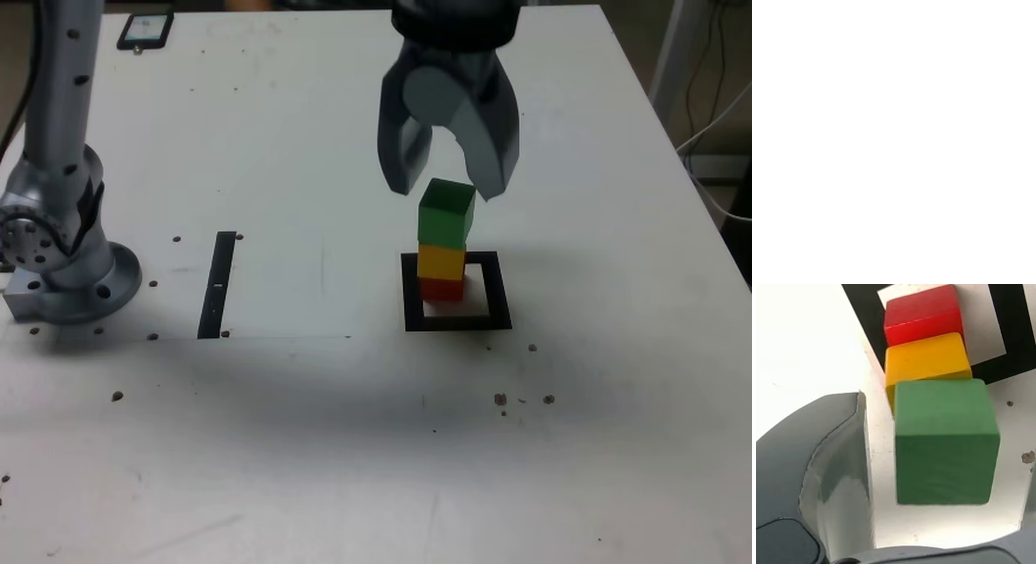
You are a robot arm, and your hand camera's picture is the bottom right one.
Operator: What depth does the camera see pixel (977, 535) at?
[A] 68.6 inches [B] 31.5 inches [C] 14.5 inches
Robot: [C]
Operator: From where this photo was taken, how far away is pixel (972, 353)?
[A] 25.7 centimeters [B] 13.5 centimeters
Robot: [A]
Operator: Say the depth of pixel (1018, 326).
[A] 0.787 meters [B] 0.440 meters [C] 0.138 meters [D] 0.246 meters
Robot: [D]
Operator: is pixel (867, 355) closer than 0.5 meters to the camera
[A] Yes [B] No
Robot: [A]
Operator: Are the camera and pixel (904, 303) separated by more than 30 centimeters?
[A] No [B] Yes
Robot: [A]
